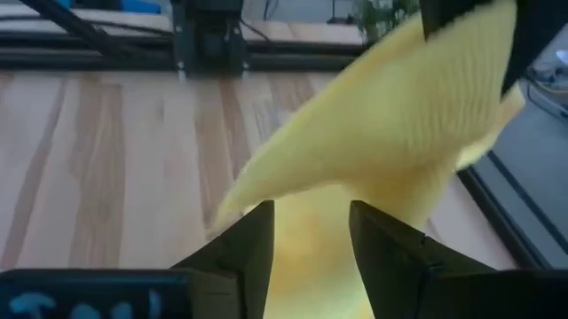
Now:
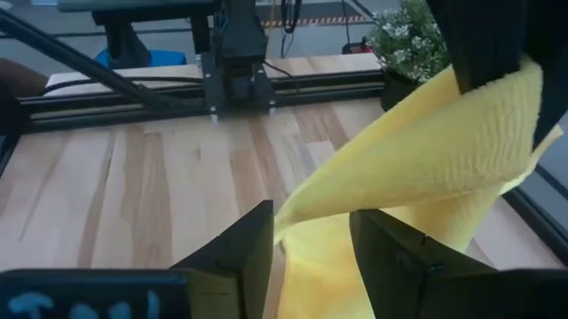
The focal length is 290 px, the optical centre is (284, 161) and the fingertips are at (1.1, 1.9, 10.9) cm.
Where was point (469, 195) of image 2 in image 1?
[433, 163]
